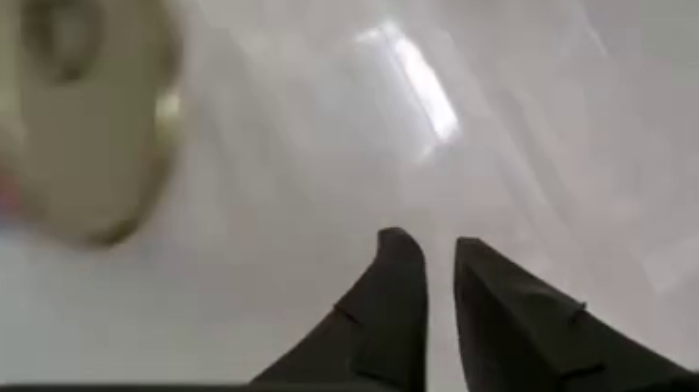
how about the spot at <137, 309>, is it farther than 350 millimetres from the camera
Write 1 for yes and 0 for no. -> 0
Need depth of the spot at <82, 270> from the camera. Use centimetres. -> 19.9 centimetres
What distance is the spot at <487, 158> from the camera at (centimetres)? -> 19.8 centimetres
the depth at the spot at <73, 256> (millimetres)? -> 199 millimetres
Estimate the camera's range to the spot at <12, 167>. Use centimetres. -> 12.1 centimetres
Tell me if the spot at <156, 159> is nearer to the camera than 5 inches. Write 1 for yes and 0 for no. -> 0
